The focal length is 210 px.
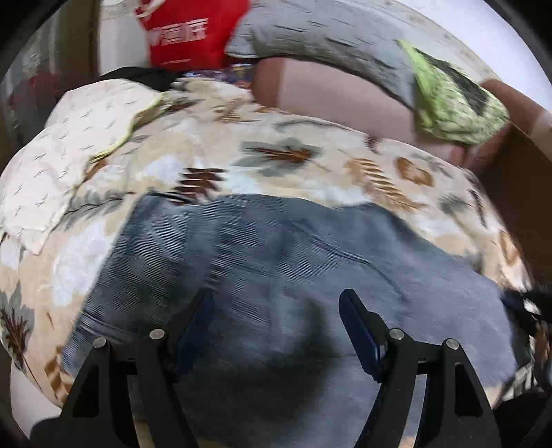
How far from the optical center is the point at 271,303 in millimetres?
139

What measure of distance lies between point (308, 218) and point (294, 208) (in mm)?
16

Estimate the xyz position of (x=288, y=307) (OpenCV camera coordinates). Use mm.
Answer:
(9, 48, 140)

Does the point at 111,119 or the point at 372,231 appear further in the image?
the point at 111,119

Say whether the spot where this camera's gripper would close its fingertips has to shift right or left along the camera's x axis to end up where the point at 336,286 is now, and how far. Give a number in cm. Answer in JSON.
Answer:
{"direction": "right", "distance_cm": 4.9}

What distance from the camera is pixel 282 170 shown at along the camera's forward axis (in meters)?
0.290

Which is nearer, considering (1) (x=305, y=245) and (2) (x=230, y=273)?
(2) (x=230, y=273)

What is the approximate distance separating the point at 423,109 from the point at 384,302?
2.040 ft

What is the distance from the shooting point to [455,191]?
395 mm

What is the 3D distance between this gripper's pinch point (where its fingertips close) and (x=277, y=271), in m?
0.022

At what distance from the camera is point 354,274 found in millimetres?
183

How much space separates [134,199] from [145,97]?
0.314 metres

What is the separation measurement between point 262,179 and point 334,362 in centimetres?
22.5

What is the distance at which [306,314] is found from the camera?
140 mm

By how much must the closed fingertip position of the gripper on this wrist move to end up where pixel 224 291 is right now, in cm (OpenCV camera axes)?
(-3.5, 0.2, 0.7)

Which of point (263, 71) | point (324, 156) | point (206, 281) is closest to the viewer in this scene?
point (206, 281)

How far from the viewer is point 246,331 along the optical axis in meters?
0.126

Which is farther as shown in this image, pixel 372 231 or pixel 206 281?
pixel 372 231

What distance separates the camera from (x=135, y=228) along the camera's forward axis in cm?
15.7

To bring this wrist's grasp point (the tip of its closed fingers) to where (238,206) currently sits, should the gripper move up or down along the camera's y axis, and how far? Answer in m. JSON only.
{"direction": "up", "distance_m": 0.060}

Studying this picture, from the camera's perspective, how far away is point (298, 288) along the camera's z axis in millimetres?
150

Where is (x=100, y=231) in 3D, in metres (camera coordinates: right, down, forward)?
(-0.185, -0.006, 0.168)

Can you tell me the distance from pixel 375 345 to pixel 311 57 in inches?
26.45

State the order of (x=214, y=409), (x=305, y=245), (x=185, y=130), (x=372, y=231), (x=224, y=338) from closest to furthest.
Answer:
1. (x=214, y=409)
2. (x=224, y=338)
3. (x=305, y=245)
4. (x=372, y=231)
5. (x=185, y=130)

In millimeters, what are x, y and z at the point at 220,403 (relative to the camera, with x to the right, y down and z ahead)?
(-32, 97, 92)

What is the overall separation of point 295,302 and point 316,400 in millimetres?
71

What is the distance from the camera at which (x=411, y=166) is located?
416 mm
